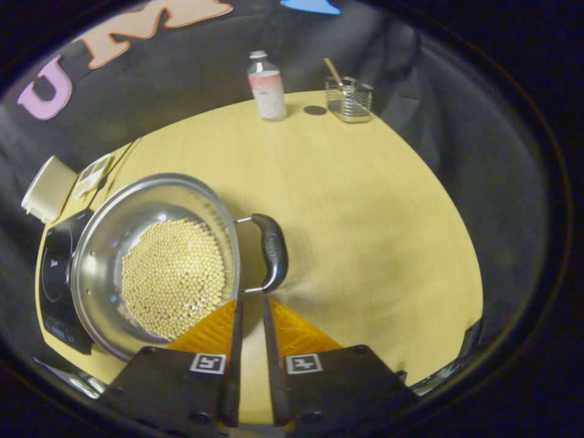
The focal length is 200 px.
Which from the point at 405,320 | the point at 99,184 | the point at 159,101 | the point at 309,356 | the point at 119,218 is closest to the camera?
the point at 309,356

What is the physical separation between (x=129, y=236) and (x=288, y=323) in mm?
289

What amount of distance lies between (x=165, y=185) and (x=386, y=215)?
0.30 meters

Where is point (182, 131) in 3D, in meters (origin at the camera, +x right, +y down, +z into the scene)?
(-0.273, -0.268, 0.404)

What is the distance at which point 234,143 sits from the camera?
0.35m

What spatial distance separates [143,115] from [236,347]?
0.63 metres

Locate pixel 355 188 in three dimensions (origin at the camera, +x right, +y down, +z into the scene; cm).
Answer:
(9.6, -5.1, 27.8)

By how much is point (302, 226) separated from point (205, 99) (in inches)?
18.91

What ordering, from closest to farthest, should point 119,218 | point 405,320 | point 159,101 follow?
point 405,320 < point 119,218 < point 159,101

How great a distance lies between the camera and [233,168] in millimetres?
313

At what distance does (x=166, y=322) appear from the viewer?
184 mm

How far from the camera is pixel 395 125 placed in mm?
585

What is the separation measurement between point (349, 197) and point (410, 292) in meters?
0.17

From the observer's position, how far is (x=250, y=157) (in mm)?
324

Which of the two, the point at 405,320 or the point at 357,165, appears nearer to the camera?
the point at 405,320

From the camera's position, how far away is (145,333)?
0.545ft

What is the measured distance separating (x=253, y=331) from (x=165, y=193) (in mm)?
229

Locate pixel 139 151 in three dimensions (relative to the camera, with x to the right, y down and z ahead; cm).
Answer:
(-40.6, -22.1, 38.3)

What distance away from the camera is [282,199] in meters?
0.27

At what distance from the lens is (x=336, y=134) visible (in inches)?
13.66

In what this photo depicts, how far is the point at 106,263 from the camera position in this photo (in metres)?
0.20

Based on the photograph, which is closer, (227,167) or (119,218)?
(119,218)

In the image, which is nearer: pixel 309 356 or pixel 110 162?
pixel 309 356
